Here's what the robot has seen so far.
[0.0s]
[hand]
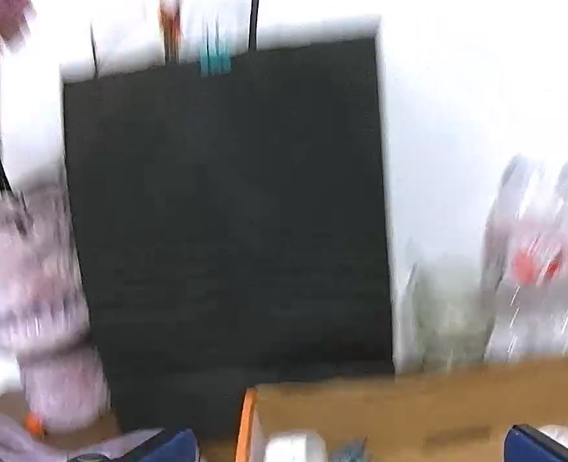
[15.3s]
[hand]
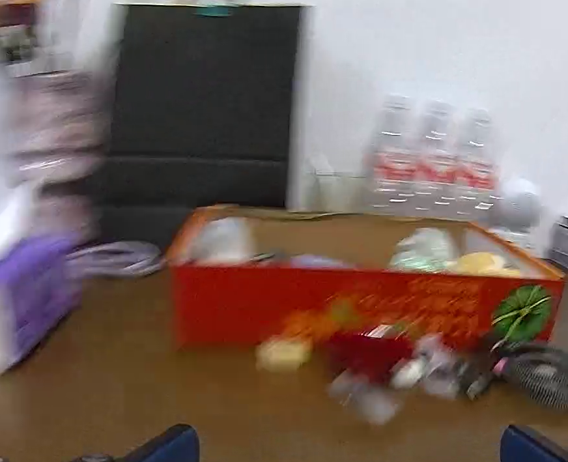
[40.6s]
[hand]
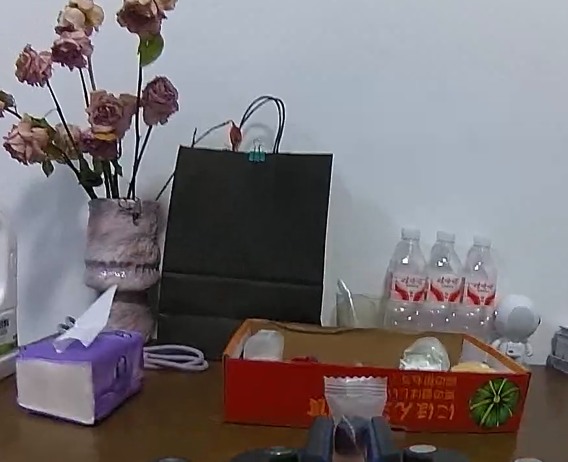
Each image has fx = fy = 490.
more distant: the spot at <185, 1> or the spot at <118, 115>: The spot at <185, 1>
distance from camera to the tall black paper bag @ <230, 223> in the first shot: 359 millimeters
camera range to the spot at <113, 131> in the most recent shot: 670 millimeters
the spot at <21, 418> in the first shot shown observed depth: 456 millimeters
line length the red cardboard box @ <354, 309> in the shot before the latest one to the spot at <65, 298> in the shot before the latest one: 253 millimeters
